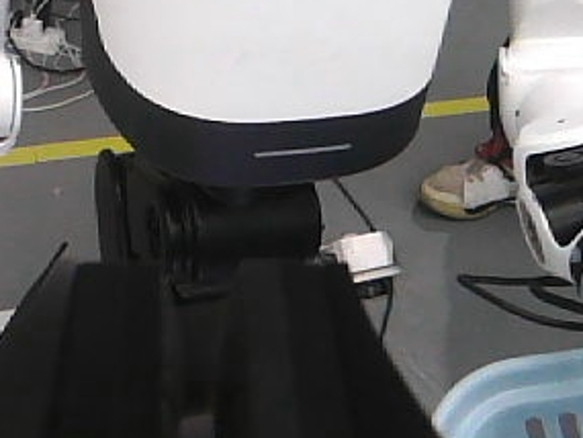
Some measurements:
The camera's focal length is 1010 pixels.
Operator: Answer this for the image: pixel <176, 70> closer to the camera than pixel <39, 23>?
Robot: yes
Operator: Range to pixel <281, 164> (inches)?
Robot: 29.1 inches
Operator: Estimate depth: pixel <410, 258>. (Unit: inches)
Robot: 78.3 inches
